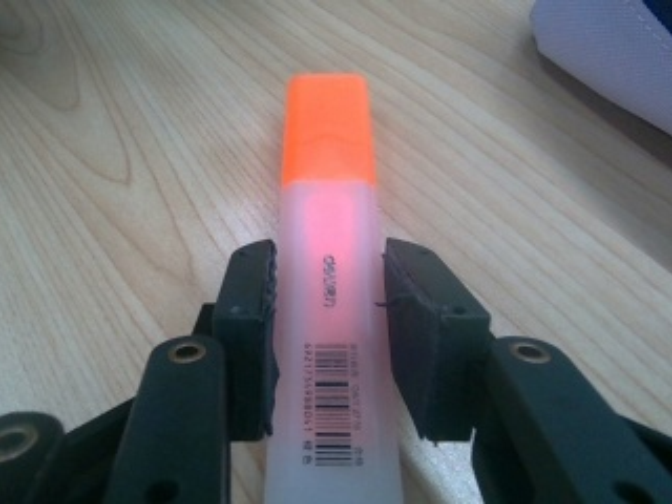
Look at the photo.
Input: So how far is the spot at (555, 326) from the bright orange cap at (328, 131)?
1) 73 millimeters
2) 48 millimeters
3) 31 millimeters
Output: 1)
Input: Which sits further from the lens, the spot at (181, 51) or the bright orange cap at (328, 131)?
1) the bright orange cap at (328, 131)
2) the spot at (181, 51)
Output: 2)
Input: Which is the closer of the two, the spot at (555, 326) or the spot at (469, 124)?
1) the spot at (555, 326)
2) the spot at (469, 124)
Output: 1)
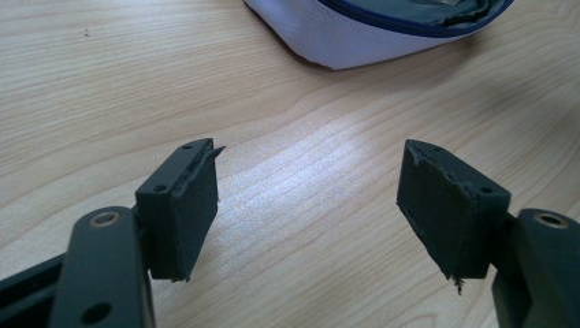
Input: So how far is the pencil case at (356, 34) from the spot at (104, 12)?
1) 144 millimeters
2) 295 millimeters
Output: 1)
Input: Which sits further from the lens, the spot at (37, 254) or the spot at (543, 67)?
1) the spot at (543, 67)
2) the spot at (37, 254)
Output: 1)
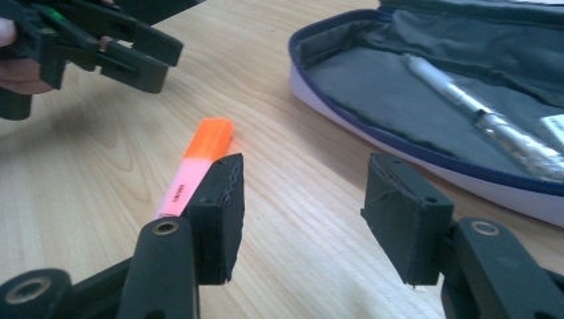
Input: So how far is the silver pen at (506, 136) from the highlighter at (201, 160)?
1) 88 millimeters
2) 127 millimeters
3) 61 millimeters
4) 185 millimeters
Output: 4)
Input: Which sits further from the lens, the spot at (108, 130) or the spot at (25, 246)?
1) the spot at (25, 246)
2) the spot at (108, 130)
Output: 2)
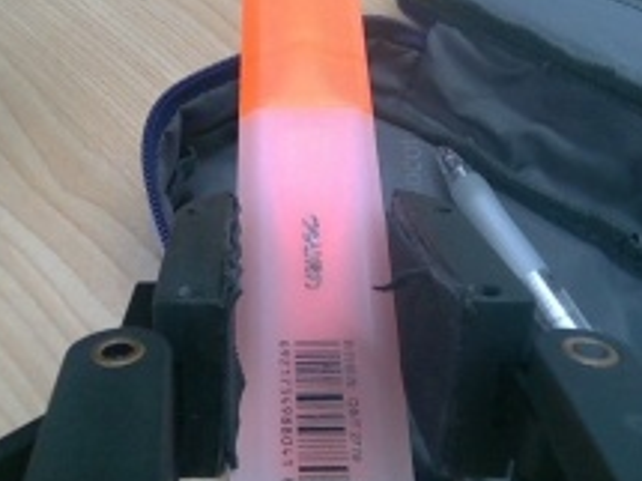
Input: So how far is the spot at (261, 135) from the orange highlighter at (306, 192)?
Output: 13 millimeters
Input: Which sits further from the lens, the orange highlighter at (306, 192) or the spot at (518, 189)?
1) the orange highlighter at (306, 192)
2) the spot at (518, 189)
Output: 2)
